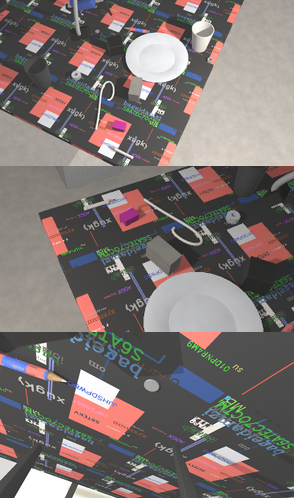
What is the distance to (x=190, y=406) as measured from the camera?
21.9cm

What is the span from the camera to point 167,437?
0.291 m

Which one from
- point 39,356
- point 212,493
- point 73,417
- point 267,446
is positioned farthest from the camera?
point 212,493

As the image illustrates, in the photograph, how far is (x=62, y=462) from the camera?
551mm

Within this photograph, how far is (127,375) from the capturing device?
0.662ft

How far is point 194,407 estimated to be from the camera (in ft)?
0.719

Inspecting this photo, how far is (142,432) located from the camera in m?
0.297

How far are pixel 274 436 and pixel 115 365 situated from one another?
224 mm

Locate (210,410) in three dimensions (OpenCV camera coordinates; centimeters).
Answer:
(8.0, -0.5, 21.7)

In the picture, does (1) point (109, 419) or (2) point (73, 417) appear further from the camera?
(2) point (73, 417)

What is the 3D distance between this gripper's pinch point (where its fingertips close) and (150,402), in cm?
10.8

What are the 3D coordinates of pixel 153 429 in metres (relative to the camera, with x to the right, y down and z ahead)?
(0.010, 0.023, 0.279)

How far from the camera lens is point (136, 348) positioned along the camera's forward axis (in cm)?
17.1

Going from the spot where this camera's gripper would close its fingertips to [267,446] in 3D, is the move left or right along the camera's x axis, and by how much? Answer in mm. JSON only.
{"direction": "right", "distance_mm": 207}

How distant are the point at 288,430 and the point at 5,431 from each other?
1.921ft

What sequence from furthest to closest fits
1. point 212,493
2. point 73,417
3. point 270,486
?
1. point 212,493
2. point 270,486
3. point 73,417

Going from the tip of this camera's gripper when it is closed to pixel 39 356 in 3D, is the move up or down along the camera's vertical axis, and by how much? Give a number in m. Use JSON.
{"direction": "up", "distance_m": 0.097}

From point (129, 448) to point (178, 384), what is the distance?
20.7cm

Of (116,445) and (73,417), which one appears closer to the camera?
(73,417)

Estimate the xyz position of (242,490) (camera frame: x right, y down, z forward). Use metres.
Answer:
(0.224, 0.178, 0.401)

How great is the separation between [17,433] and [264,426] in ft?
1.727

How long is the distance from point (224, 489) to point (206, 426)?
0.853ft

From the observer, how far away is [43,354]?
205 millimetres

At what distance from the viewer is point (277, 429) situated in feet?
0.713

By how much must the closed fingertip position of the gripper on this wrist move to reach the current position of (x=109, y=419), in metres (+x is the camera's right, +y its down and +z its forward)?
(-0.031, -0.017, 0.149)

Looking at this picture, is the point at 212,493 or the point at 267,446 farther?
the point at 212,493

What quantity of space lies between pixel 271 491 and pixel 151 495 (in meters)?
0.381
